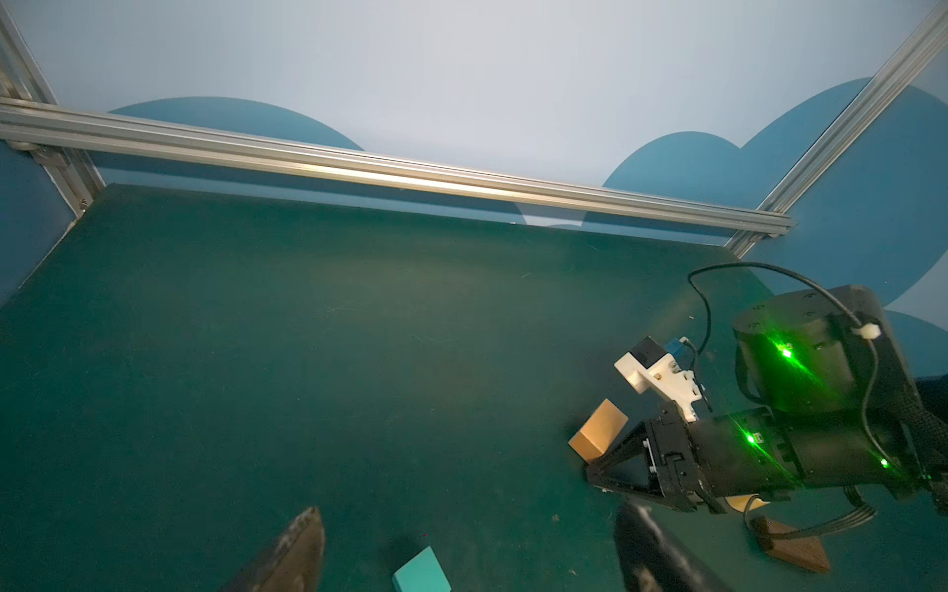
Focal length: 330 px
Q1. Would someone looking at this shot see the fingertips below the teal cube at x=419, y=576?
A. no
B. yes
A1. A

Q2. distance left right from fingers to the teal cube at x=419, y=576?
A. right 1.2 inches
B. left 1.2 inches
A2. B

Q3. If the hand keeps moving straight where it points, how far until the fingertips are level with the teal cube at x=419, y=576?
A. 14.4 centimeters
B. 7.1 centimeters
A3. B

